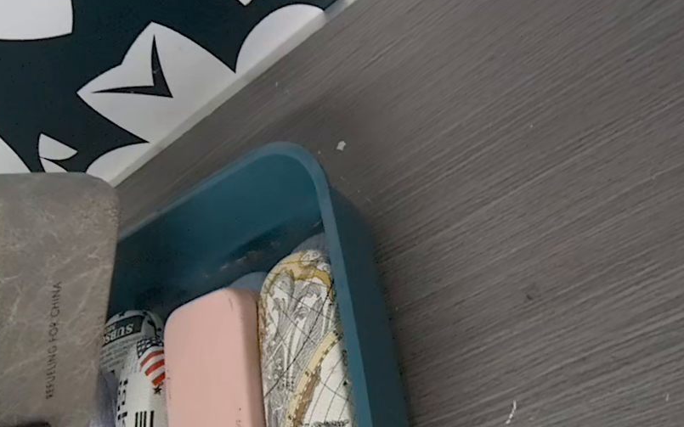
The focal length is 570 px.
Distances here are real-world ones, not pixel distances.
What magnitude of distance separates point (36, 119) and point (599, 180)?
481mm

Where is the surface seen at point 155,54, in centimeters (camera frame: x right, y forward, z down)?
(-15.6, 50.5, -12.4)

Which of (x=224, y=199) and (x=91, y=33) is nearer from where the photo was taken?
(x=224, y=199)

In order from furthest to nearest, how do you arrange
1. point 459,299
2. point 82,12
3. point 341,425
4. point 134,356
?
point 82,12 → point 134,356 → point 459,299 → point 341,425

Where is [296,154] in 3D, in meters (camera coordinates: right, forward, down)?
(-0.026, 0.341, -0.031)

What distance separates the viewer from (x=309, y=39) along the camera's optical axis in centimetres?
48.2

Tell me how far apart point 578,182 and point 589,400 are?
4.31 inches

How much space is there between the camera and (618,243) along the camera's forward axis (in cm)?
28.5

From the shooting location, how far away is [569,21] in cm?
34.3

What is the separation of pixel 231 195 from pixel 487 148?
0.167 metres

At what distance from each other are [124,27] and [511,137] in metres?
0.323

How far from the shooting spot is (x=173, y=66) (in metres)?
0.518

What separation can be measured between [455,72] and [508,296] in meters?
0.150

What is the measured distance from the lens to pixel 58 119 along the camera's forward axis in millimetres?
544

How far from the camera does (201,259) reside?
1.437 feet

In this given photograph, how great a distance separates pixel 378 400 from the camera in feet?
0.899

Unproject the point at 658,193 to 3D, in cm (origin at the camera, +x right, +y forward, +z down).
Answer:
(16.2, 28.1, -0.9)

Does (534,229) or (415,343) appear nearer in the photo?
(534,229)

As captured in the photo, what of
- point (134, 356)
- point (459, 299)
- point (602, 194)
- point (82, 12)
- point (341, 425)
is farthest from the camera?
point (82, 12)

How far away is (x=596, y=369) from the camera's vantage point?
27.3cm

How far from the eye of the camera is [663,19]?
30.7 centimetres

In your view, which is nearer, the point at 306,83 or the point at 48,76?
the point at 306,83

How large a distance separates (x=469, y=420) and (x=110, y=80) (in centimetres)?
40.5
